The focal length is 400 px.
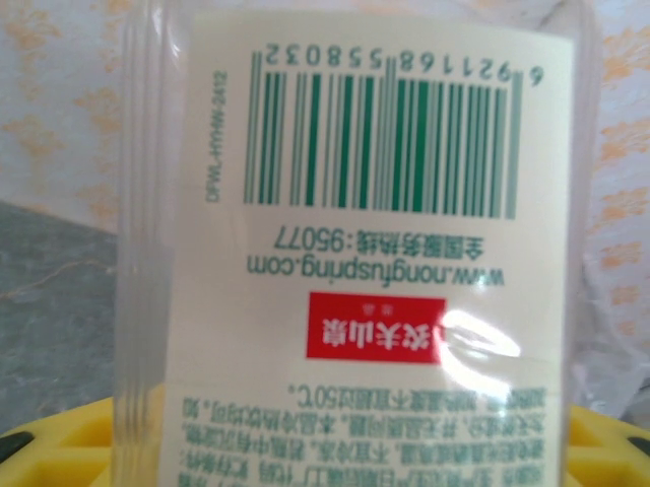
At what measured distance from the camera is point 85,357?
1.294ft

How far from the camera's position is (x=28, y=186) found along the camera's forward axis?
46.9cm

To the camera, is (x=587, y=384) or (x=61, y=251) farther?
(x=61, y=251)

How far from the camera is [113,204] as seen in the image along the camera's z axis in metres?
0.486

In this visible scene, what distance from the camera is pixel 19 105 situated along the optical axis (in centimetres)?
40.1

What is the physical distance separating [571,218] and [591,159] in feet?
0.276

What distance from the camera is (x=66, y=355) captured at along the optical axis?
38.9cm

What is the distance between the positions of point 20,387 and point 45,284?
113 millimetres

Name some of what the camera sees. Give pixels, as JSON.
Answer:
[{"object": "green-barcoded bottle", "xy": [376, 255]}]

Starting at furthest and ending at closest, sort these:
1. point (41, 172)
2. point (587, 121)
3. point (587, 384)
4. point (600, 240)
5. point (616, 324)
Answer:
1. point (616, 324)
2. point (600, 240)
3. point (41, 172)
4. point (587, 121)
5. point (587, 384)

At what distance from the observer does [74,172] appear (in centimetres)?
45.6

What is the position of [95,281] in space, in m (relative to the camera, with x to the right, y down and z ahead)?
(-0.255, 0.042, 0.452)

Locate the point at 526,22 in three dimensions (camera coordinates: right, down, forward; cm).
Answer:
(17.0, -18.3, 32.5)

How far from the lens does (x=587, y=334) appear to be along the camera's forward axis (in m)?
0.649

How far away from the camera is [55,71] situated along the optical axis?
376 millimetres

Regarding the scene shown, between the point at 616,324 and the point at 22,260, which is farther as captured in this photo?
the point at 616,324

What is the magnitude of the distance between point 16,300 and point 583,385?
19.46 inches

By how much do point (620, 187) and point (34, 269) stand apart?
658mm
